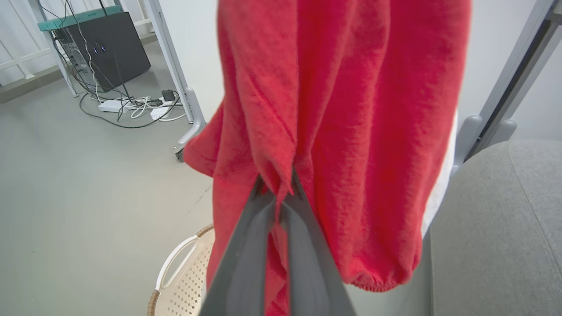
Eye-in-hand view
the dark computer tower located at column 133, row 62 width estimate (cm): 54
the dark computer tower located at column 133, row 62 observed depth (cm): 181
